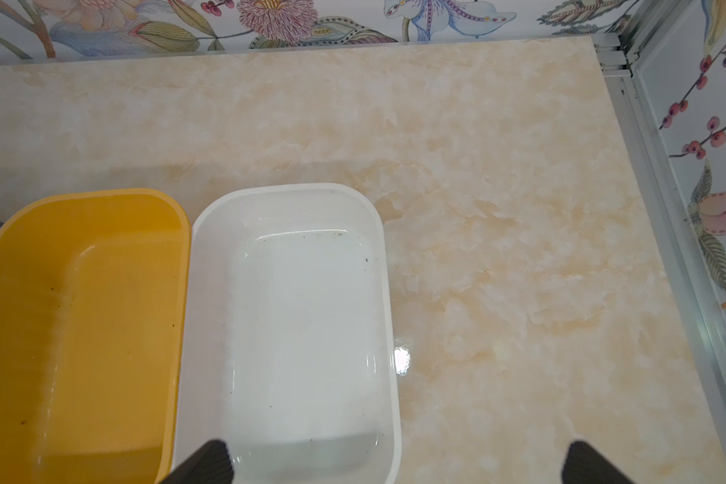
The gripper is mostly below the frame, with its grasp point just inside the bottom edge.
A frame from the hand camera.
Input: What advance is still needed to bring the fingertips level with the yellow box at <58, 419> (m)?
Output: 0.151
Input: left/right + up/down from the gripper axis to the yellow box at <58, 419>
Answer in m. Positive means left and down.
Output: (+0.295, +0.158)
